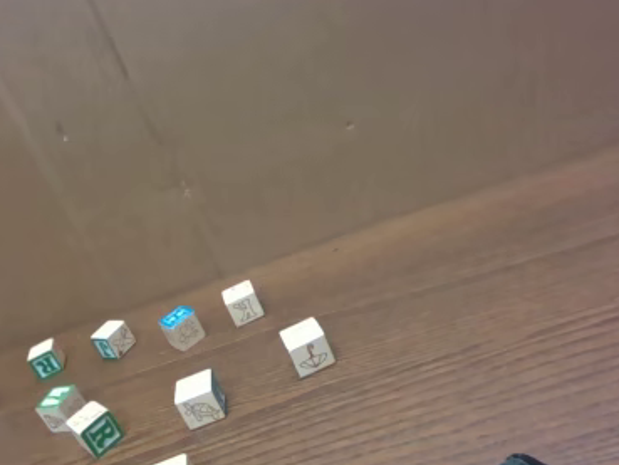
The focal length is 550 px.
Question: Does moving the pale cube seen at (198, 395) to the image centre require increasing its x-coordinate?
Answer: yes

Question: With x counting up from the image's left edge, would assigning the white-and-blue cube seen at (183, 333)'s x to the green-sided cube seen at (46, 360) by mistake give an x that is too large or too small?
Answer: too large

Question: Were the wrist camera rolled upside down about its lens axis, would the green-sided cube seen at (46, 360) show up to the right or left of the white-and-blue cube seen at (183, 333)?
Answer: right

